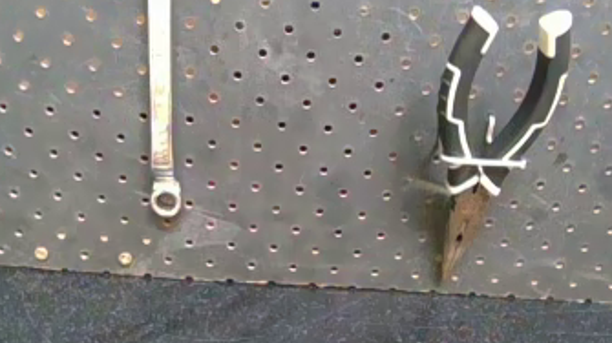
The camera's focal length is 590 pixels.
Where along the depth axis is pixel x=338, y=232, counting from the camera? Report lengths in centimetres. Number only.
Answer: 36.2
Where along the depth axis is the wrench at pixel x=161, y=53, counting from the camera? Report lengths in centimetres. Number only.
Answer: 31.5
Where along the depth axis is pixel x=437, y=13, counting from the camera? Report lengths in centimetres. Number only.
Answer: 31.9
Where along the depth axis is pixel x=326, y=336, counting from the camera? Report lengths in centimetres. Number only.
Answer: 33.4
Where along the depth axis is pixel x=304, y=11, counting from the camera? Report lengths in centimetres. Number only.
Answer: 31.6
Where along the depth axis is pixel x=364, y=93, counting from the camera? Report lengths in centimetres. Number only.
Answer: 33.2
